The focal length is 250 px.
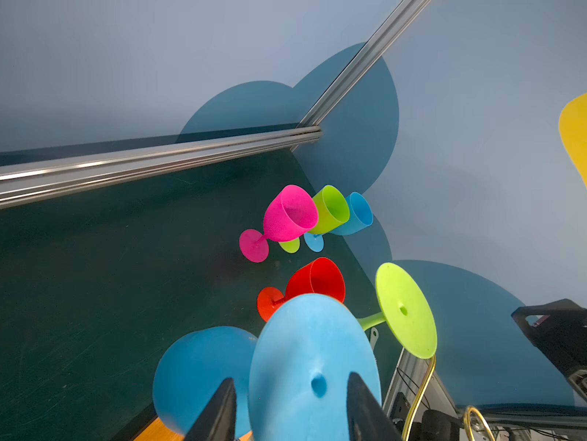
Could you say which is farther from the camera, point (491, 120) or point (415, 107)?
point (415, 107)

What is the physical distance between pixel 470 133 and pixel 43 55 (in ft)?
2.361

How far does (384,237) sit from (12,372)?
0.796m

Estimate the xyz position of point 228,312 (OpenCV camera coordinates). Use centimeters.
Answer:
(-12.0, 15.8, 43.7)

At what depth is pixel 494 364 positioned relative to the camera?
696 mm

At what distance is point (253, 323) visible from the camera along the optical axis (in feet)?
1.508

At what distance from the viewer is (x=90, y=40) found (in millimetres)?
262

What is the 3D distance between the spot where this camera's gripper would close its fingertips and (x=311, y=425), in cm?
1.9

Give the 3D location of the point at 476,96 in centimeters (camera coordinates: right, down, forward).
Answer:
(39.1, -24.4, 56.0)

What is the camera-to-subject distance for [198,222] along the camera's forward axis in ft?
1.572

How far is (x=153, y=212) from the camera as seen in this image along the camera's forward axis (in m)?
0.431

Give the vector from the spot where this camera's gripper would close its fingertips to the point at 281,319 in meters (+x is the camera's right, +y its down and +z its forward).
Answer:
(-0.003, -0.021, 0.011)

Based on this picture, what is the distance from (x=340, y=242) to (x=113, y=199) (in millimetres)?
574

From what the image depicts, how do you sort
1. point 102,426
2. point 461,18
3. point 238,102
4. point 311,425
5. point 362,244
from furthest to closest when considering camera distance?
point 362,244
point 461,18
point 238,102
point 102,426
point 311,425

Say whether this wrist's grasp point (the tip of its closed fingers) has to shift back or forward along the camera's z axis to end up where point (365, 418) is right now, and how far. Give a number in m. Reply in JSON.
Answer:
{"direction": "back", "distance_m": 0.023}

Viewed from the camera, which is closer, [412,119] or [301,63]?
[301,63]

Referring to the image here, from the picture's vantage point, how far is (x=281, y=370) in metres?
0.091

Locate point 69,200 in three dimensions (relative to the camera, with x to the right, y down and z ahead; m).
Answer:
(-0.326, -0.026, 0.361)

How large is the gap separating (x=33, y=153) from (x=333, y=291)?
0.462m

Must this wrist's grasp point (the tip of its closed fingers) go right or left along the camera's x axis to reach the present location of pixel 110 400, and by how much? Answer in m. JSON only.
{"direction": "left", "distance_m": 0.229}

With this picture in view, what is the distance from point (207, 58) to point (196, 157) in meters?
0.140

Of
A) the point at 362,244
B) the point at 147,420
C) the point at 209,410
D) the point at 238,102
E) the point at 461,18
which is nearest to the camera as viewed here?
the point at 209,410

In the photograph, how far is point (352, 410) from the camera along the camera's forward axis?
78mm

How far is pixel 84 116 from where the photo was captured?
1.054ft

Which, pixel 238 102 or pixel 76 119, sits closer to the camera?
pixel 76 119

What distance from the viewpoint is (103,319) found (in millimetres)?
322

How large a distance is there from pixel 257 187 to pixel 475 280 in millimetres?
626
